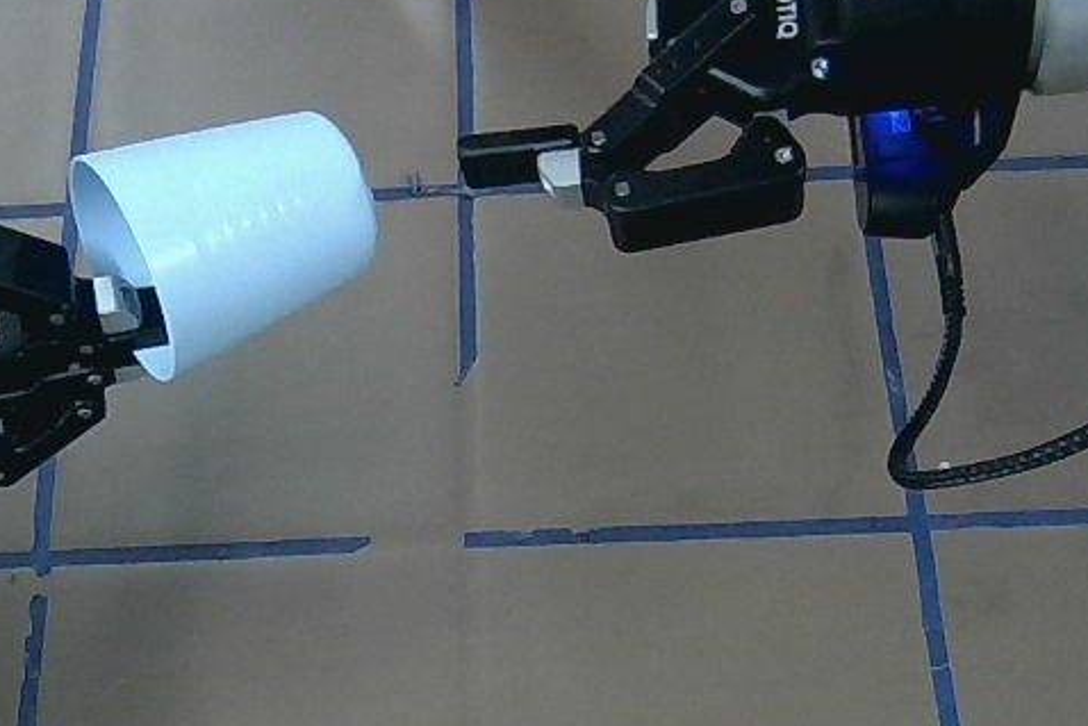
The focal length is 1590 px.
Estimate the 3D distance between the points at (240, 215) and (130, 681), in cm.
41.2
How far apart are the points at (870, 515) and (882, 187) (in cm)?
35.9
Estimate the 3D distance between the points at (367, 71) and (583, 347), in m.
0.249
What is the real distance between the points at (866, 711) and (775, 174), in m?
0.433
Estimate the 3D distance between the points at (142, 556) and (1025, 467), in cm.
49.3
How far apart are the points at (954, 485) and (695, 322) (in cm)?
17.8
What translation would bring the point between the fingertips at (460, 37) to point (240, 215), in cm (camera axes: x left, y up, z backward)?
7.0, -5.9, 1.0
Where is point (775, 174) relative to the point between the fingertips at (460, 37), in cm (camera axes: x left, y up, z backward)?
-9.1, -5.6, 4.8
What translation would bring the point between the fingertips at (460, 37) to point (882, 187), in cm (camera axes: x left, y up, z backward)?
-14.4, -4.1, -2.9
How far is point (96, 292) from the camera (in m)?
0.536
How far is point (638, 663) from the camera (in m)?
0.850
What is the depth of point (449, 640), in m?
0.862
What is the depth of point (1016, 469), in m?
0.878
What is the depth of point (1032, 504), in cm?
87.3
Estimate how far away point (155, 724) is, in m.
0.850
